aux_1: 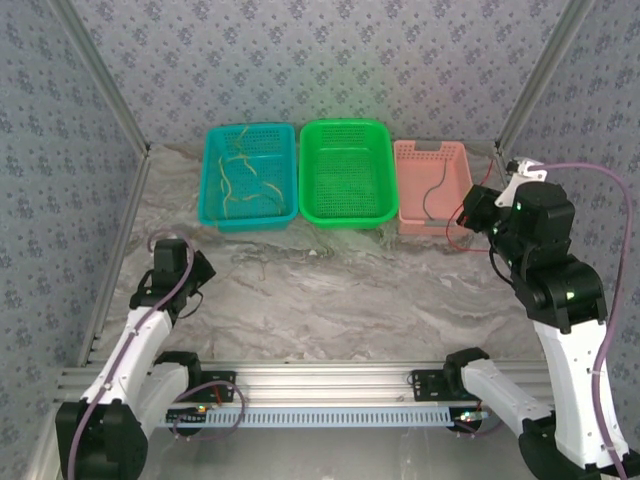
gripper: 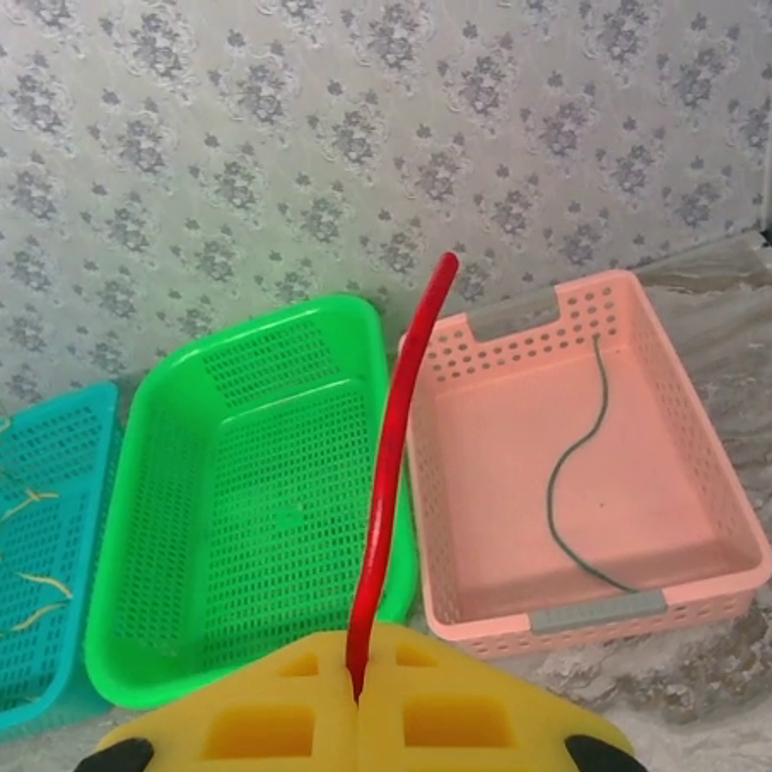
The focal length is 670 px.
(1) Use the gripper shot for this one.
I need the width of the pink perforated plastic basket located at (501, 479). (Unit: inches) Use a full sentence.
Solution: The breadth of the pink perforated plastic basket located at (501, 479) is about 8.3 in.
